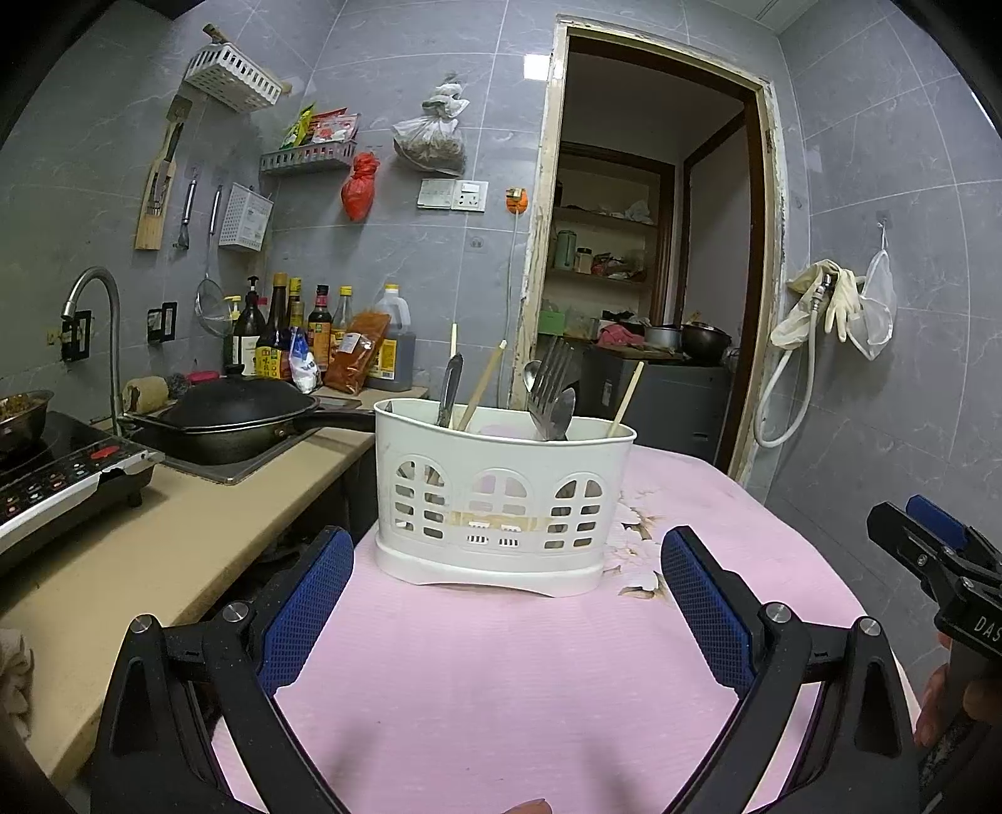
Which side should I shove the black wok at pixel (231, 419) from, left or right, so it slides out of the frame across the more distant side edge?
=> left
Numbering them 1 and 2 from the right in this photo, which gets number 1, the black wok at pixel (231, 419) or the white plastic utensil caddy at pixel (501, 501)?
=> the white plastic utensil caddy
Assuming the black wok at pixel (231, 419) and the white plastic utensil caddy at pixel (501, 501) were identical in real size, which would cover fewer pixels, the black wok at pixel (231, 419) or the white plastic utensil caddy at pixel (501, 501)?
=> the black wok
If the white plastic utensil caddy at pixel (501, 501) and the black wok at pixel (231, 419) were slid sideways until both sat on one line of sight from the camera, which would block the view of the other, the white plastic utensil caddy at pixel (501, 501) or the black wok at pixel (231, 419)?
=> the white plastic utensil caddy
